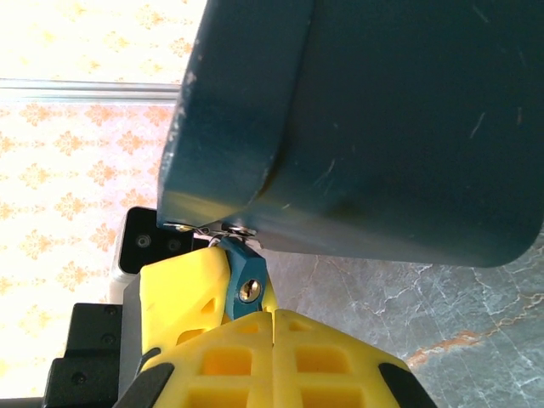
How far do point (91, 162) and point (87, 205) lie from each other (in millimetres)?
96

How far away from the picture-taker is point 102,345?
0.149 meters

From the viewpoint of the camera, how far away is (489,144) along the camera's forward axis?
0.062m

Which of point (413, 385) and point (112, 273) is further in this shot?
point (112, 273)

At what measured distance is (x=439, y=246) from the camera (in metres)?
0.069

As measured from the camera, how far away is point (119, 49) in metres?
0.657

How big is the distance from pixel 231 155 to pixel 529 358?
0.415 ft

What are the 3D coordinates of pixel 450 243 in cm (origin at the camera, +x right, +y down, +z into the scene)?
(3.6, 0.9, 6.8)

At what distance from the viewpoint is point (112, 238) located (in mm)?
689

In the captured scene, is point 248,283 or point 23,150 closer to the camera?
point 248,283

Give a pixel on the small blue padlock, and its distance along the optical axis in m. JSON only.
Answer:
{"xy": [242, 276], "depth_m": 0.111}

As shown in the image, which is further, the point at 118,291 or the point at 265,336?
the point at 118,291

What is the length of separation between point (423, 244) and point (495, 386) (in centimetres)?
9.8

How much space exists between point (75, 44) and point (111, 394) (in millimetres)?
693

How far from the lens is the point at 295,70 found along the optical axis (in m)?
0.050

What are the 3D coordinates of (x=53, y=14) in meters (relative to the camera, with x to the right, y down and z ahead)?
(-0.375, -0.317, 0.558)

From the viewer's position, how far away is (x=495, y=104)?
6.1cm

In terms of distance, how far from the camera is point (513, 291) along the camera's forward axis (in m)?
0.115
